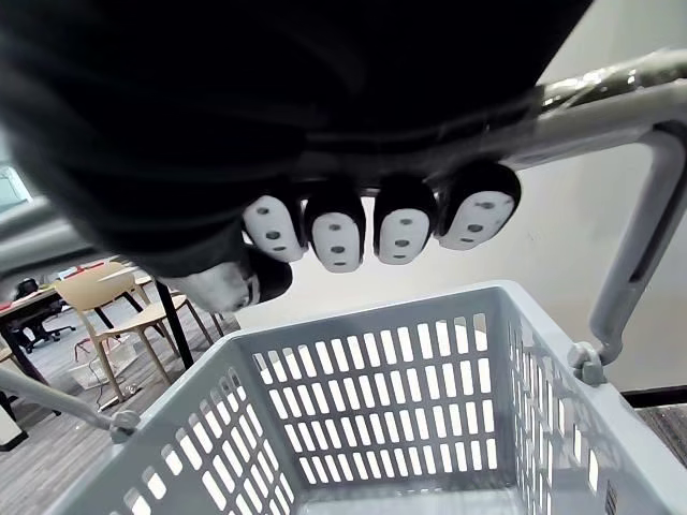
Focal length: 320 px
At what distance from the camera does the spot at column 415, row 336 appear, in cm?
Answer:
27.3
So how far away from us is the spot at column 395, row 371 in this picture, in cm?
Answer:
28.7
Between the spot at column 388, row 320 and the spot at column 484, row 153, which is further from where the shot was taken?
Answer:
spot at column 388, row 320
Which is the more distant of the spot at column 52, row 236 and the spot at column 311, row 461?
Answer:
spot at column 311, row 461
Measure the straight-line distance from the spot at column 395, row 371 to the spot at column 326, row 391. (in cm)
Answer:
6.9
